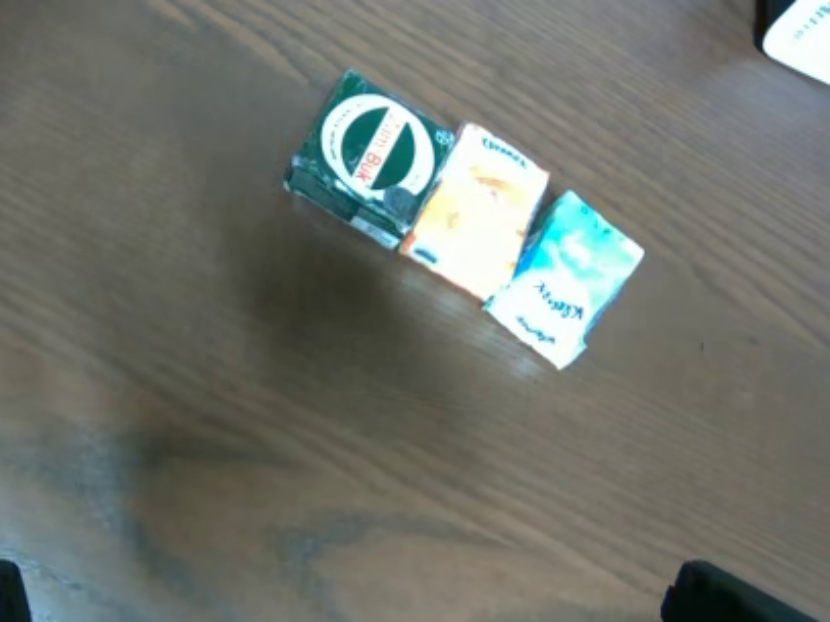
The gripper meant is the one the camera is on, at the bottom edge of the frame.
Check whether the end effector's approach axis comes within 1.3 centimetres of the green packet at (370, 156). Nope.
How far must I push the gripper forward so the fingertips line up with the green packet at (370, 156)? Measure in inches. 9.7 inches.
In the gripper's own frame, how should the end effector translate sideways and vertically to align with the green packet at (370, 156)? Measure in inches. Right 0.5 inches, up 1.0 inches.
